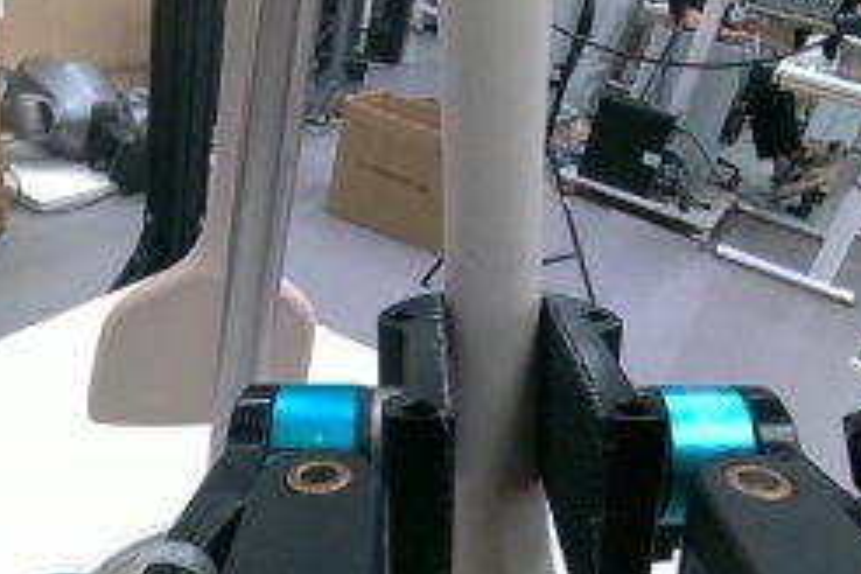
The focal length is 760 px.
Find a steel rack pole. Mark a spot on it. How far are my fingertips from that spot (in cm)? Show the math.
Where the fingertips would meet: at (484, 378), depth ≈ 11.4 cm
Steel rack pole: at (274, 155), depth ≈ 22.6 cm
Forward = object depth − fingertip depth = 22.6 − 11.4 = 11.2 cm
Right of the fingertips ≈ -5.3 cm
Down from the fingertips ≈ -5.9 cm
Straight-line distance = √(forward² + right² + down²) = √(11.2² + (-5.3)² + (-5.9)²) = 13.7 cm
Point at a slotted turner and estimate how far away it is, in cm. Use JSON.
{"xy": [491, 173], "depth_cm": 9.0}
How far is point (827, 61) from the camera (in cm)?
262.2
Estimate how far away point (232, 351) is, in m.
0.26
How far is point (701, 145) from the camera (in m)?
3.12
